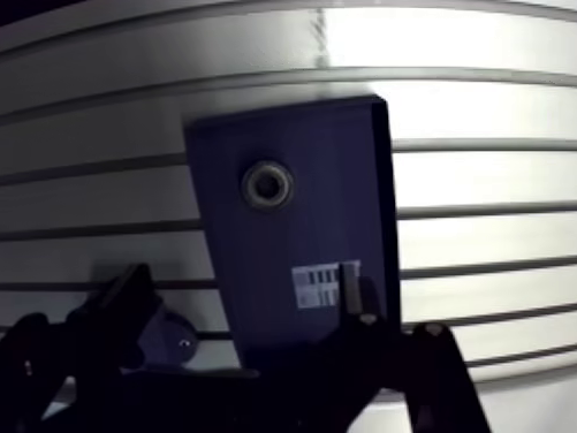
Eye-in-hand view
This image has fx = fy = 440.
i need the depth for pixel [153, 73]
280 millimeters
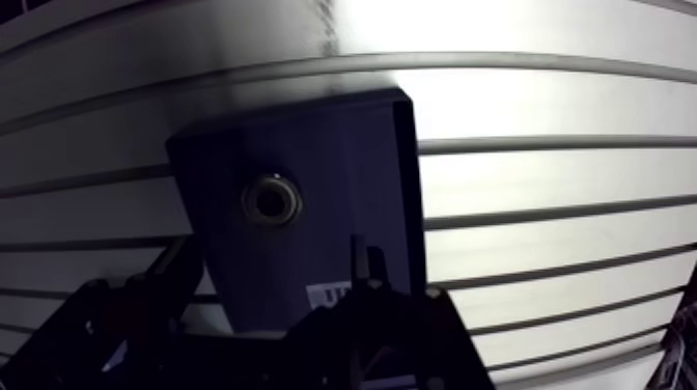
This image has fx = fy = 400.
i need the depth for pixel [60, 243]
253 millimeters
